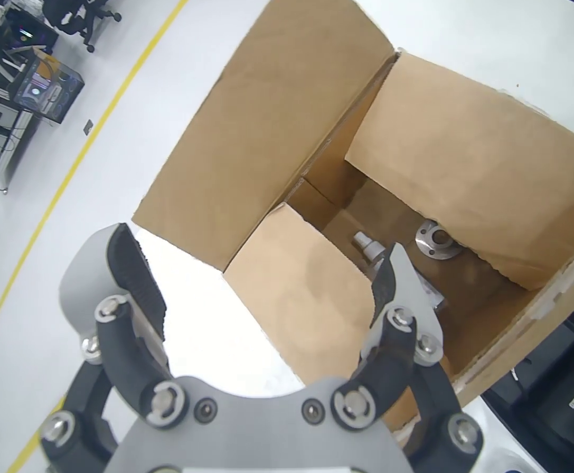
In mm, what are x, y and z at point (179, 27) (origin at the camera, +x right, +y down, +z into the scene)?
(-733, -1447, 1598)

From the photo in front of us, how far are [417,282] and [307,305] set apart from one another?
167 mm

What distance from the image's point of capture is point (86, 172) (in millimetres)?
1793

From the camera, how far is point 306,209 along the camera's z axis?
0.36 m

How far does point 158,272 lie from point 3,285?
304.0cm

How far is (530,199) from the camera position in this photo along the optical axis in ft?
0.67

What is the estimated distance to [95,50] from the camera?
2003mm

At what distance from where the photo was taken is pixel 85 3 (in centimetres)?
189.0

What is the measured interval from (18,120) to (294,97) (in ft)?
11.22

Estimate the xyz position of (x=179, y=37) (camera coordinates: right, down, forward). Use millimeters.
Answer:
(-722, -1355, 1580)

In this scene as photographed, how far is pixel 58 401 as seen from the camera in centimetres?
159.5

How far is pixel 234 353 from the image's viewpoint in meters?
0.46

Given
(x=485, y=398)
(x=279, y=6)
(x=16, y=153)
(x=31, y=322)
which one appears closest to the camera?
(x=279, y=6)

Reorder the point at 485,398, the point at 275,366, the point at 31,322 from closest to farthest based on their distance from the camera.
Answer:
the point at 275,366
the point at 485,398
the point at 31,322

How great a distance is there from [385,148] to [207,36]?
5.832ft

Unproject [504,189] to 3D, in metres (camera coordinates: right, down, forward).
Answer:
(0.179, -0.039, 0.214)

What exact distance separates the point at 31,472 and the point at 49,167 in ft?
8.64

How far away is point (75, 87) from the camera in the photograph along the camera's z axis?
198.1 centimetres

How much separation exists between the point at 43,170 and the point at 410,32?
3.02 metres

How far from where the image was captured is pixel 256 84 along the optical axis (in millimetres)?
236

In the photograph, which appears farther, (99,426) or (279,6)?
(279,6)

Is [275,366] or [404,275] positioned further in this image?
[275,366]
